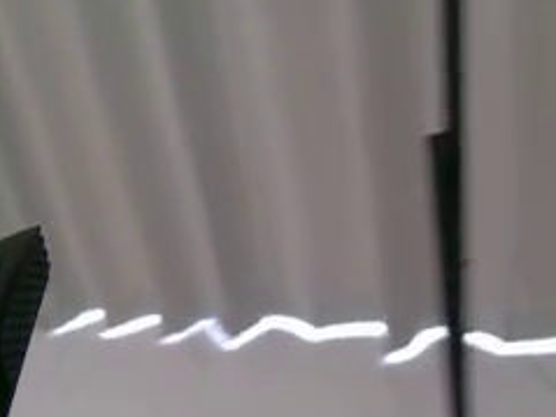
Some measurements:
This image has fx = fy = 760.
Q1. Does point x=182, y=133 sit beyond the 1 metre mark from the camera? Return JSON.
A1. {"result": true}

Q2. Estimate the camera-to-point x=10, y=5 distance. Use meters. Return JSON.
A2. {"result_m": 1.57}

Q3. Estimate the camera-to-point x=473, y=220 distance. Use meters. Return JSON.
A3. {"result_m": 1.50}

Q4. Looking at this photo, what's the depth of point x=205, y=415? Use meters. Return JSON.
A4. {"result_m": 1.52}

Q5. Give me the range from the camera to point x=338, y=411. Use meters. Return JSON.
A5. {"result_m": 1.48}

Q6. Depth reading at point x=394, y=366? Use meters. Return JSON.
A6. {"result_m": 1.57}

